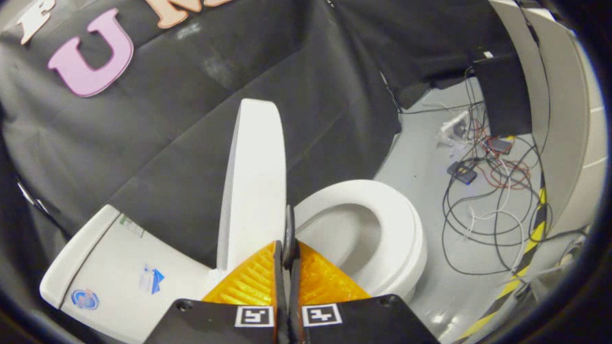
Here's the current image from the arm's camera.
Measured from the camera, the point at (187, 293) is 35 cm away.
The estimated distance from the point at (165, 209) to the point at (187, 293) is 35 cm.
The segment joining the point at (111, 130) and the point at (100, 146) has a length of 7 cm.
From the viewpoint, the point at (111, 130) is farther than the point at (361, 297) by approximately 38 cm.
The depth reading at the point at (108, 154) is 47 cm.
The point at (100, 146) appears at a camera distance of 45 cm.
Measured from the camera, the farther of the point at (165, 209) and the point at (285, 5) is the point at (285, 5).
